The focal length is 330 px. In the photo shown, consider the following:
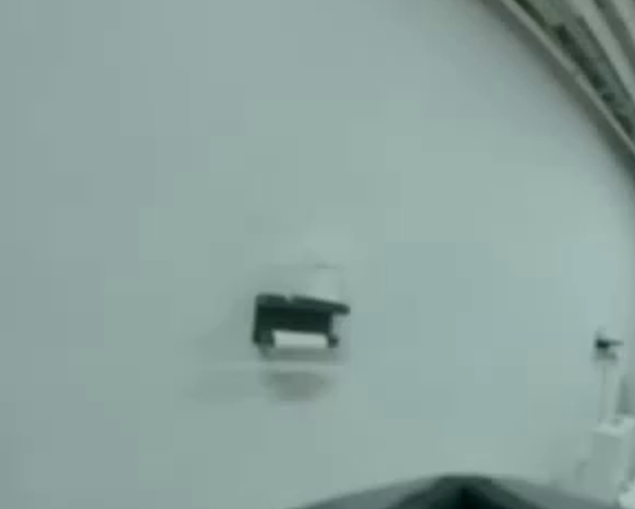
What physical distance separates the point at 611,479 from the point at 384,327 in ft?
3.61

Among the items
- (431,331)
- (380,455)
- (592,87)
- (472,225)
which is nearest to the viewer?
(380,455)

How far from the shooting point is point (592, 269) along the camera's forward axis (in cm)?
132.8

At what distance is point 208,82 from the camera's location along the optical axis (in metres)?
0.72

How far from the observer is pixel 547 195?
1186 millimetres

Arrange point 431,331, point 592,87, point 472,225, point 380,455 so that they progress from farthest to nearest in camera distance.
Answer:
point 592,87
point 472,225
point 431,331
point 380,455

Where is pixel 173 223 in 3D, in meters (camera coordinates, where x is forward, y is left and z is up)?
(0.673, 0.274, 0.061)

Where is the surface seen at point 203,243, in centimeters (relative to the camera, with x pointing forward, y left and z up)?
(69.0, 22.0, 2.4)

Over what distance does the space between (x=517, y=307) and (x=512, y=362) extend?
209 mm

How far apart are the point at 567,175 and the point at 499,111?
1.843 feet

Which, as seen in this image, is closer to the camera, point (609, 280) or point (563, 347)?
point (563, 347)

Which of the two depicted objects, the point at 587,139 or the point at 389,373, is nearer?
the point at 389,373

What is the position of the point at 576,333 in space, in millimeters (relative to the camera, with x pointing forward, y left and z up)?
(1208, -1199, -356)

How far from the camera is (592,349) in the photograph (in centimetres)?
128.2

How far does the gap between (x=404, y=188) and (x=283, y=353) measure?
1.697ft

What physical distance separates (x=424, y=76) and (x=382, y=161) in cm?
35.1

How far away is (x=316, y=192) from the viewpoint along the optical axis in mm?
787

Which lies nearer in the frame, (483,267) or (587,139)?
(483,267)

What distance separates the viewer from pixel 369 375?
30.80 inches

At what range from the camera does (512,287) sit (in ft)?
3.38

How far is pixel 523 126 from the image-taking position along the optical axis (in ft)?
3.76

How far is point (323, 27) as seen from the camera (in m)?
0.83

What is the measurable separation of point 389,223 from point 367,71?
41.7cm
